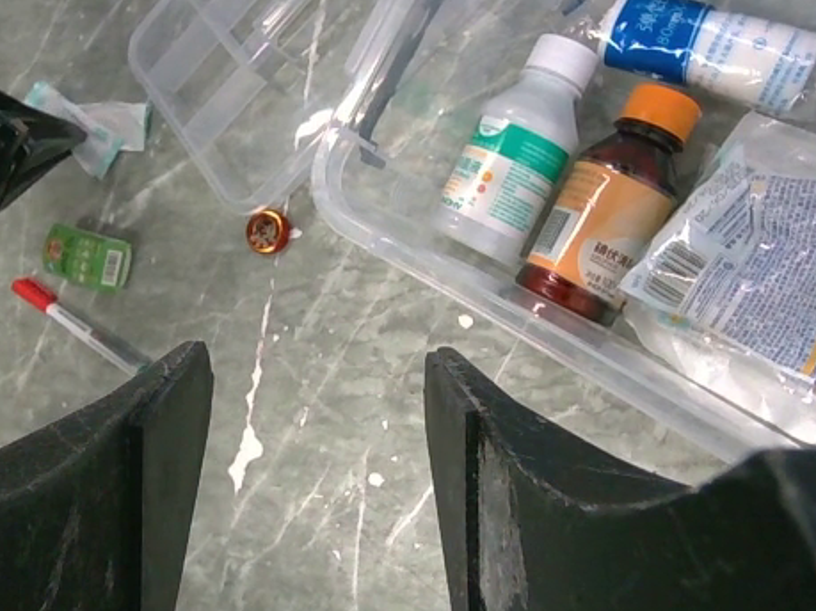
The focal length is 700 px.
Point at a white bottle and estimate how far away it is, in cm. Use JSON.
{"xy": [518, 157], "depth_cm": 29.8}
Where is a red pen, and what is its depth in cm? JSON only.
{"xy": [75, 320], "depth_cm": 46.1}
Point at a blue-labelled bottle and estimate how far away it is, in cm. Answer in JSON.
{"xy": [704, 31], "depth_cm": 27.8}
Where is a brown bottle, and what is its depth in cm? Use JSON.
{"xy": [598, 210], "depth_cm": 28.0}
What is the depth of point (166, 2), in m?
0.437
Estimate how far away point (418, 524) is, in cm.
34.8
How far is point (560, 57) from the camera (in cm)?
30.2
